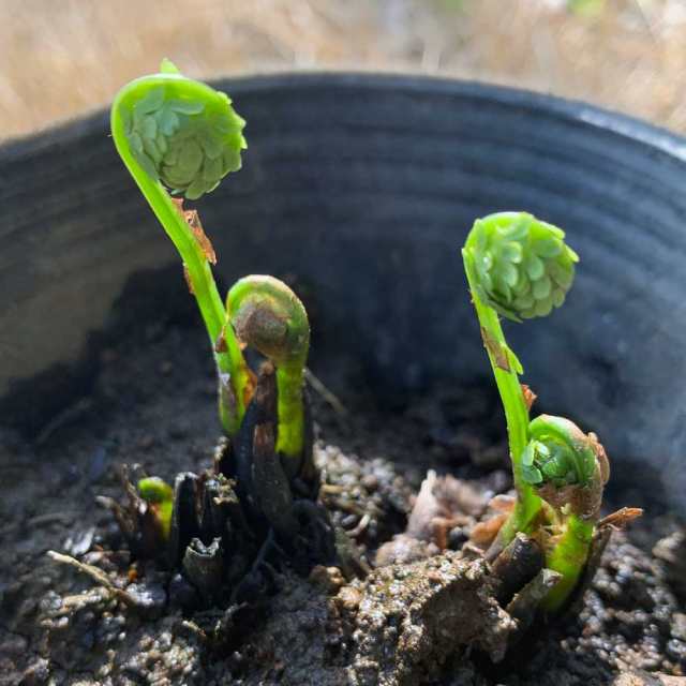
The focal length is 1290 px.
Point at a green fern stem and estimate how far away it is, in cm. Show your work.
Pixel: (512, 414)
Endpoints: (463, 251), (530, 532)
Apparent size = sqrt((530 - 463)**2 + (532 - 251)**2) = 289 px
Actual size ~ 5.6 cm
Depth = focal length * actual size / apparent size = 1290 * 5.6 / 289 = 25.0 cm
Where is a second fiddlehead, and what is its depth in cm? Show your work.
Pixel: (513, 293)
Endpoints: (513, 212), (513, 534)
Apparent size = 534 - 212 = 322 px
Actual size ~ 5.9 cm
Depth = focal length * actual size / apparent size = 1290 * 5.9 / 322 = 23.6 cm
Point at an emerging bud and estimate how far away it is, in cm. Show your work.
Pixel: (185, 135)
Endpoints: (146, 93), (224, 176)
Apparent size = sqrt((224 - 146)**2 + (176 - 93)**2) = 114 px
Actual size ~ 2.1 cm
Depth = focal length * actual size / apparent size = 1290 * 2.1 / 114 = 23.8 cm
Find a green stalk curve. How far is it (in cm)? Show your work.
Pixel: (191, 167)
Endpoints: (165, 61), (236, 431)
Apparent size = sqrt((236 - 165)**2 + (431 - 61)**2) = 377 px
Actual size ~ 7.0 cm
Depth = focal length * actual size / apparent size = 1290 * 7.0 / 377 = 24.0 cm
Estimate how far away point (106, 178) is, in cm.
31.7
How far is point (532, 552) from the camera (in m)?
0.26
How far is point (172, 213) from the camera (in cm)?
25.5
